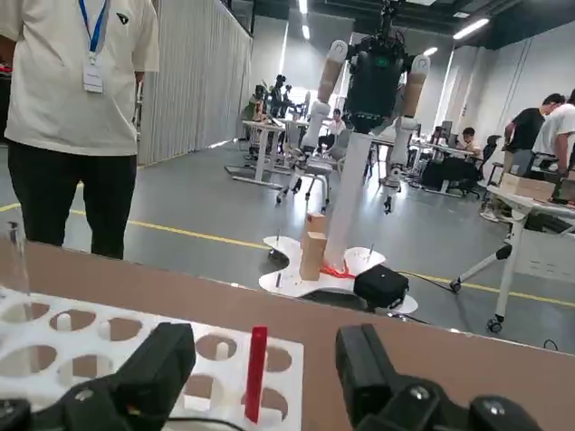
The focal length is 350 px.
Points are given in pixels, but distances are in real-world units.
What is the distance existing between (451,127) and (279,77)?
330.2 cm

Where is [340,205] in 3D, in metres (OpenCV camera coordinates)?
(0.301, -0.059, 2.007)

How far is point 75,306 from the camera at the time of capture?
8.42 inches

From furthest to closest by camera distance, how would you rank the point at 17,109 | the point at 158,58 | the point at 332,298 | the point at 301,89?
the point at 301,89
the point at 332,298
the point at 158,58
the point at 17,109

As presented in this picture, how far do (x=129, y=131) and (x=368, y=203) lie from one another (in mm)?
3611

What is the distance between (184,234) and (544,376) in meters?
2.388

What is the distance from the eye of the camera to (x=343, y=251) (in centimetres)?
208.5

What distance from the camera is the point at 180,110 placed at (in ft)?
16.906

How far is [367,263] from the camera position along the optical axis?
2266mm

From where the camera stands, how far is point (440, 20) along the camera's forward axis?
6.479 meters

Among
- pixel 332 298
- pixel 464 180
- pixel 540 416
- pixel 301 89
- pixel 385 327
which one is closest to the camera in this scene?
pixel 540 416

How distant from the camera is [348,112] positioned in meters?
1.828

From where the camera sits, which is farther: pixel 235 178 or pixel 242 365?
pixel 235 178

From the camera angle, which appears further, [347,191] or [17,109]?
[347,191]

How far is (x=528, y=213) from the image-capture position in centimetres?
182.5

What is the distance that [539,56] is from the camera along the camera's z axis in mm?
5962

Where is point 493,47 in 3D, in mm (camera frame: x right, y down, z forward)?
(3882, -3160, 6533)

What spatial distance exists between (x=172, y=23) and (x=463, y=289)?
440.3 centimetres

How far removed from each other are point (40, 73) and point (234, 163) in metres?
4.545

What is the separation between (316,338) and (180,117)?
5.322 meters

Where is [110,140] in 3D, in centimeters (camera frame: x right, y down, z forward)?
(-60.9, -25.8, 121.1)

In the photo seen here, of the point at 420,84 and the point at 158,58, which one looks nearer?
the point at 158,58

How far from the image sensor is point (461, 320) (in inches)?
78.53
